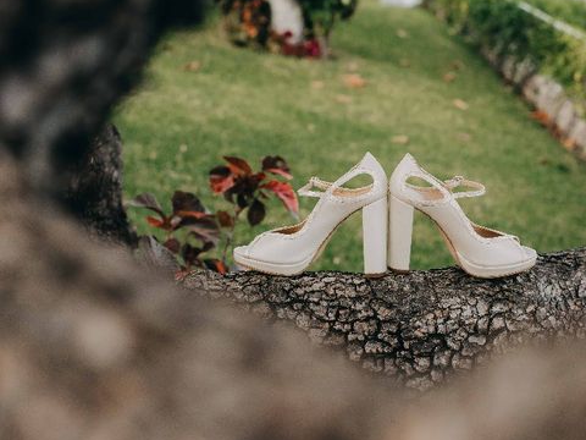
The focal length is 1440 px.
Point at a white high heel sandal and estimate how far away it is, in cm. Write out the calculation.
Pixel: (325, 224)
Edges: (244, 268), (387, 193)
Span in the image = sqrt((387 - 244)^2 + (268 - 193)^2) = 161 px
Real span ≈ 21.5 cm
Distance from the camera = focal length * real span / span in the image = 1440 * 21.5 / 161 = 192.3 cm
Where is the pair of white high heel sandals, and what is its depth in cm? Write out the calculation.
Pixel: (387, 224)
Edges: (233, 251), (531, 248)
Span in the image = sqrt((531 - 233)^2 + (251 - 248)^2) = 298 px
Real span ≈ 40.1 cm
Distance from the camera = focal length * real span / span in the image = 1440 * 40.1 / 298 = 193.8 cm
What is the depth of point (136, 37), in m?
0.858
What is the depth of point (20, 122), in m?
0.849
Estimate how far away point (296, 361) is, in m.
0.843
